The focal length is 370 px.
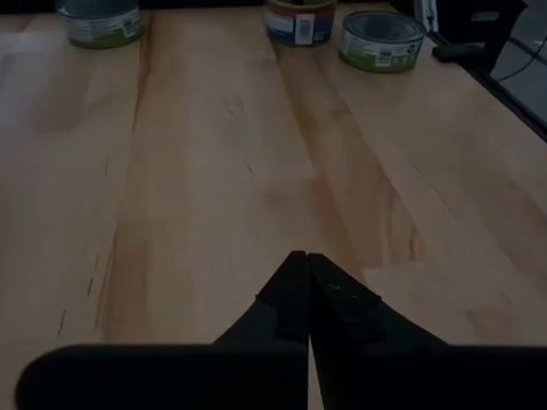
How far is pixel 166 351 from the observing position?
0.115ft

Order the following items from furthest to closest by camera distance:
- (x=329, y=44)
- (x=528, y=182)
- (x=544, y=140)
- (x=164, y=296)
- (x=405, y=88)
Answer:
(x=329, y=44) → (x=405, y=88) → (x=544, y=140) → (x=528, y=182) → (x=164, y=296)

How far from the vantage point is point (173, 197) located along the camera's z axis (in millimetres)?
248

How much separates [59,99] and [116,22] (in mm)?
122

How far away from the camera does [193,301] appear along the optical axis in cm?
19.5

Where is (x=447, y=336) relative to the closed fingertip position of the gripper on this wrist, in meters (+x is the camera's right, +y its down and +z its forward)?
(0.076, 0.046, 0.074)

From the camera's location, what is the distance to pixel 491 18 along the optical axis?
1.831ft

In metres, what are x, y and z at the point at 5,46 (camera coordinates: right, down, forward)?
(-0.290, -0.172, 0.401)

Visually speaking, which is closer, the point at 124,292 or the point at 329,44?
the point at 124,292

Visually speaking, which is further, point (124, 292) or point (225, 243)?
point (225, 243)

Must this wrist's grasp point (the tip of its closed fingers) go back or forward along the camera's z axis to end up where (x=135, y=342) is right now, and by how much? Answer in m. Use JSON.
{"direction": "forward", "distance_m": 0.070}

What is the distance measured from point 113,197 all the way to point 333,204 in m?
0.146

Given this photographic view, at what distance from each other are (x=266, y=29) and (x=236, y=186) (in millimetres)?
275

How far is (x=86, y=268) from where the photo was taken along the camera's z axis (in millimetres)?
208

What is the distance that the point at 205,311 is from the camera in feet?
0.627

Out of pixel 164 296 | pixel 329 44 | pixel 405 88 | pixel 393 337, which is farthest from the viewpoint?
pixel 329 44

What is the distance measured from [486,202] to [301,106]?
0.169 m

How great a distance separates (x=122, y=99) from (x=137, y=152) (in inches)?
3.18

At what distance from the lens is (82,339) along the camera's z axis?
17.9 centimetres

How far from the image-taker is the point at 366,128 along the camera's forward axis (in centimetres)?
30.9

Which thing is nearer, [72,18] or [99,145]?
[99,145]

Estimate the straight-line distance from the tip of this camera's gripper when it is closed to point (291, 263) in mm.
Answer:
15

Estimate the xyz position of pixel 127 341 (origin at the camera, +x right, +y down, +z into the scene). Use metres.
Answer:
(-0.071, 0.066, 0.179)

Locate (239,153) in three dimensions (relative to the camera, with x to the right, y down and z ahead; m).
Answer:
(-0.025, -0.039, 0.282)

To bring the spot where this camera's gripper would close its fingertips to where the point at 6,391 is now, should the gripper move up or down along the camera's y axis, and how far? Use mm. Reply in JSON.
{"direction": "down", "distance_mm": 62}

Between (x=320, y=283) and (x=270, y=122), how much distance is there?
244 millimetres

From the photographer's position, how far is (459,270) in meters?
0.211
